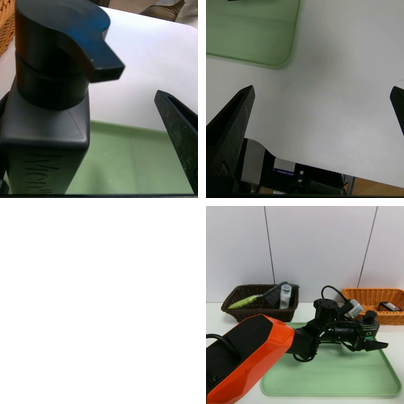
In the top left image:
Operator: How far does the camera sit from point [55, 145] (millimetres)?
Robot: 62
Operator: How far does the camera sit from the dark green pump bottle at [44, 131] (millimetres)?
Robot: 62
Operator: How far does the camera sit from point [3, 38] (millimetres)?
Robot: 218
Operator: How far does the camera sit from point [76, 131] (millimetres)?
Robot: 66
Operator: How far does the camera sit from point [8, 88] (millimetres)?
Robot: 205
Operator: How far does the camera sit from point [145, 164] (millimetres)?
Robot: 183
